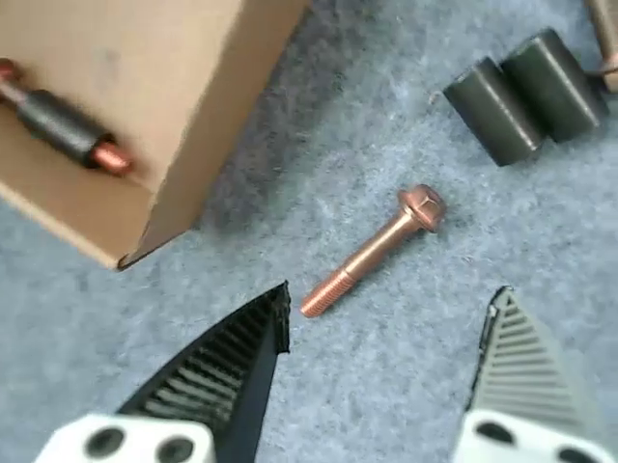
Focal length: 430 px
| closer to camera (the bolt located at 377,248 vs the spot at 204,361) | The spot at 204,361. |
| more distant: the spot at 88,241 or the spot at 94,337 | The spot at 94,337. |
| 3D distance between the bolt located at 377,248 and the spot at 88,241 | 0.104 metres. |
